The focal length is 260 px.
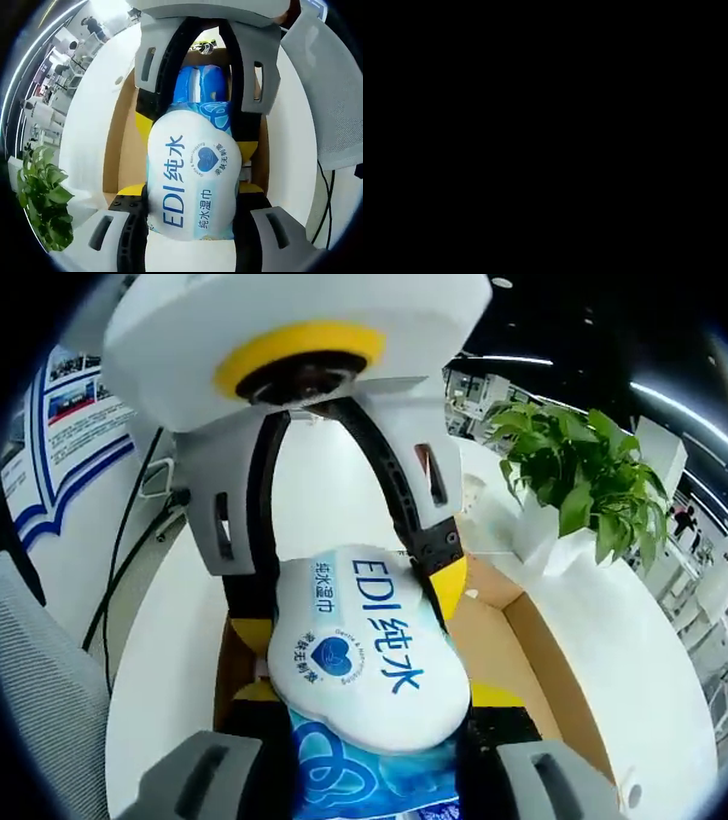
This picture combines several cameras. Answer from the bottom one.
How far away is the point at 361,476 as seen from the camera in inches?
24.03

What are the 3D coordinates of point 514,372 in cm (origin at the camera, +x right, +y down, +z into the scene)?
(344.8, -425.4, 420.4)

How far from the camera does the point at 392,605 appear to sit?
106 millimetres

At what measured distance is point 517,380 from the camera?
438.1 centimetres

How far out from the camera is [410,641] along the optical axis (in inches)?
3.65

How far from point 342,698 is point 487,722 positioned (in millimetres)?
49

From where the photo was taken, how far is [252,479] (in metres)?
0.085

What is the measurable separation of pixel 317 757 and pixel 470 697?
60 millimetres

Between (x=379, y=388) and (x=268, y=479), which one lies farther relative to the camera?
(x=268, y=479)

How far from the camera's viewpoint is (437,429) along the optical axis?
8.4 cm

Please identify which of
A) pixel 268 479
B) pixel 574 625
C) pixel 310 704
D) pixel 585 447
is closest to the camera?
pixel 310 704

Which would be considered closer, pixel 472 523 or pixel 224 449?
pixel 224 449

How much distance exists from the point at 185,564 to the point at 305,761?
352 millimetres

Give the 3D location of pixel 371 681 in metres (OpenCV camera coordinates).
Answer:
(0.002, 0.046, 0.078)

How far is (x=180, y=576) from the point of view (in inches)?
11.36

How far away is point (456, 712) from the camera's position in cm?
7.0

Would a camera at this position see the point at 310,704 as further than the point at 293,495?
No

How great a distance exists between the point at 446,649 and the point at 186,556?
1.255ft

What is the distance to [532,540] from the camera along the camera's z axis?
377 mm

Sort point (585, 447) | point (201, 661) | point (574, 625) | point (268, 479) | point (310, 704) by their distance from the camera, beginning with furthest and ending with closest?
point (574, 625) > point (585, 447) > point (201, 661) > point (268, 479) > point (310, 704)

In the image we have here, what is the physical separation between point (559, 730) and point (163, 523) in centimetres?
202.7

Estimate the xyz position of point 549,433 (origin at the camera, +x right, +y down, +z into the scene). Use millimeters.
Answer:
(278, -180, 285)

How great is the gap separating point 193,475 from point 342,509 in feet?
1.307
